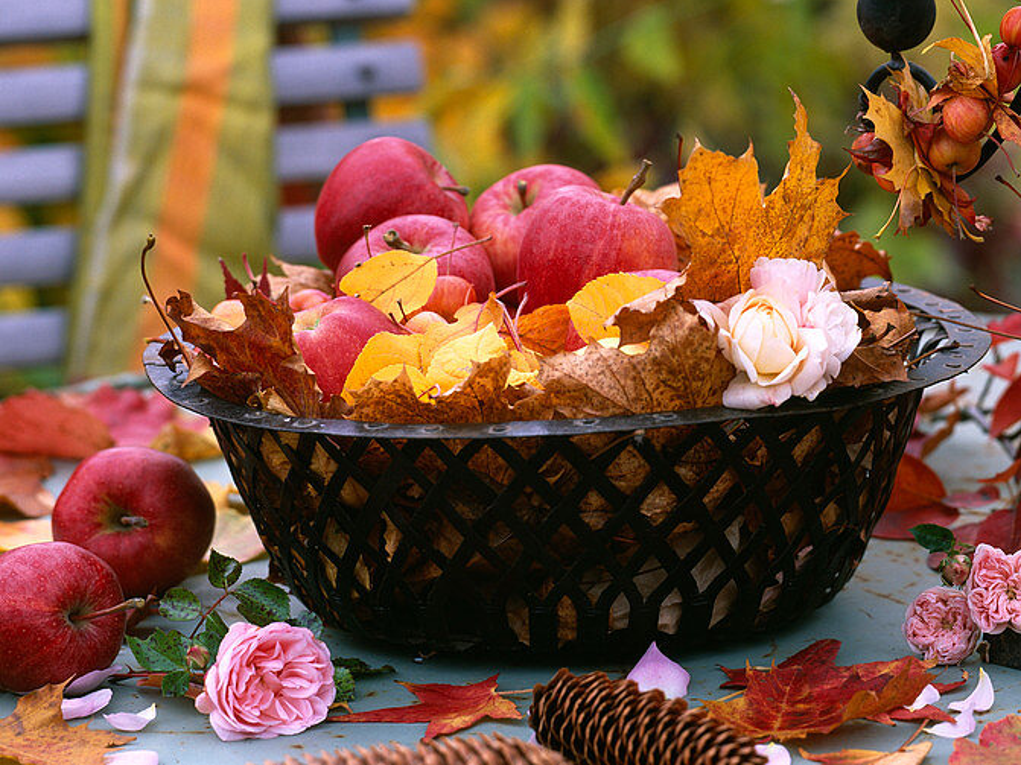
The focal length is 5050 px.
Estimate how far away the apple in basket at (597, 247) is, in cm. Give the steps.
Opposite edges: (517, 276), (671, 231)
Actual size ≈ 8.2 cm
Size in pixels = √((671 - 517)² + (276 - 231)²) = 160 px
Distance from the camera = focal length × actual size / size in pixels = 5050 × 8.2 / 160 = 258.8 cm
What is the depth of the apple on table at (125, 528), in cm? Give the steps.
Opposite edges: (51, 520), (215, 520)
Actual size ≈ 8.4 cm
Size in pixels = 215 - 51 = 164 px
Distance from the camera = focal length × actual size / size in pixels = 5050 × 8.4 / 164 = 258.7 cm
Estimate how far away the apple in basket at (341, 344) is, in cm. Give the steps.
Opposite edges: (323, 398), (400, 326)
Actual size ≈ 5.2 cm
Size in pixels = √((400 - 323)² + (398 - 326)²) = 105 px
Distance from the camera = focal length × actual size / size in pixels = 5050 × 5.2 / 105 = 250.1 cm
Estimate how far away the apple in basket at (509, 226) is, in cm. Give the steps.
Opposite edges: (589, 177), (496, 284)
Actual size ≈ 7.6 cm
Size in pixels = √((589 - 496)² + (284 - 177)²) = 142 px
Distance from the camera = focal length × actual size / size in pixels = 5050 × 7.6 / 142 = 270.3 cm
